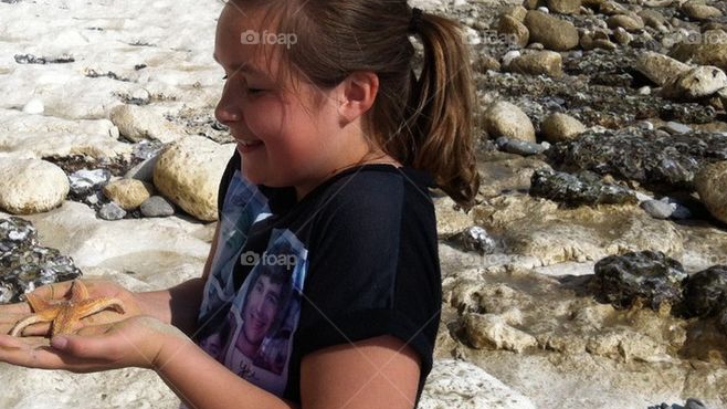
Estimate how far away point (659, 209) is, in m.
4.543
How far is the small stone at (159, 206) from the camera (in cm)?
425.8
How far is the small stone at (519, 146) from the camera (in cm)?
554.3
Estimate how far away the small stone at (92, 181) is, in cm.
449.6
